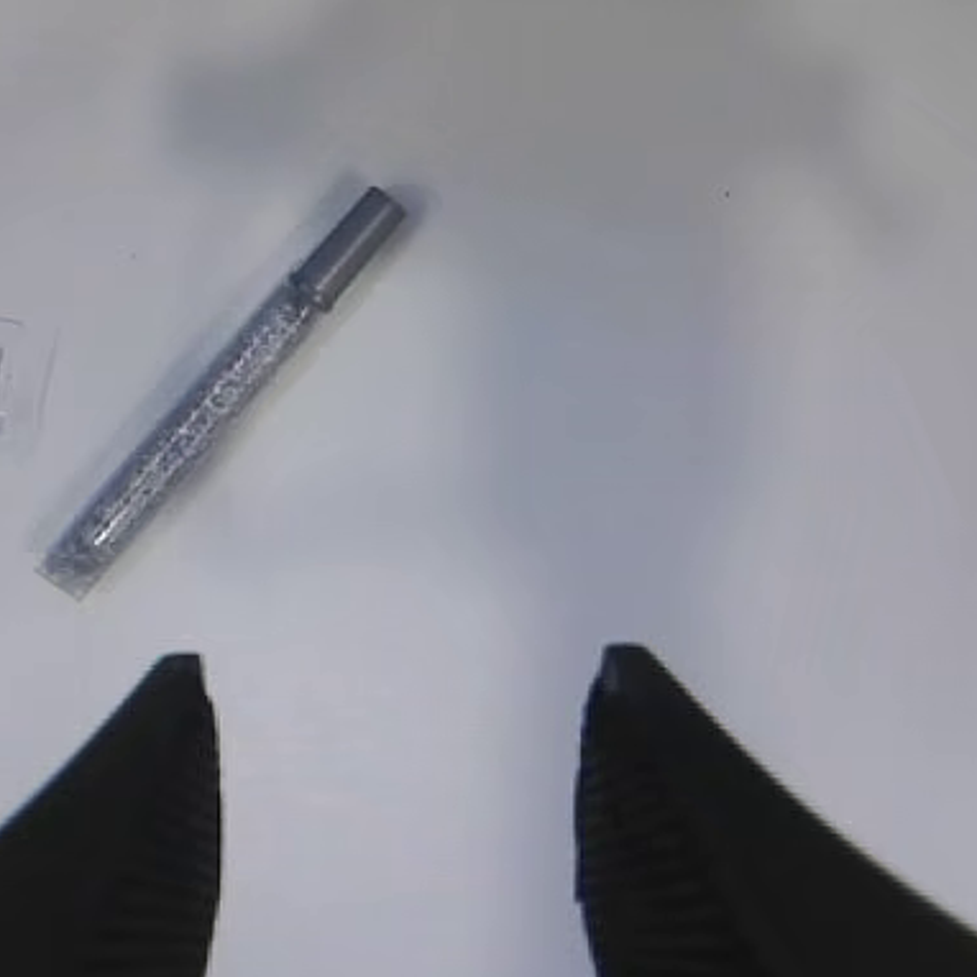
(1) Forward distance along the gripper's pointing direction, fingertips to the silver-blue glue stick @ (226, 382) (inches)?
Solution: 7.5 inches.
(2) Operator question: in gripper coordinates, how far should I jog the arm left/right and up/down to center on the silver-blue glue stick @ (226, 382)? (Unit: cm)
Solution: Left: 3.8 centimetres, then down: 4.7 centimetres.
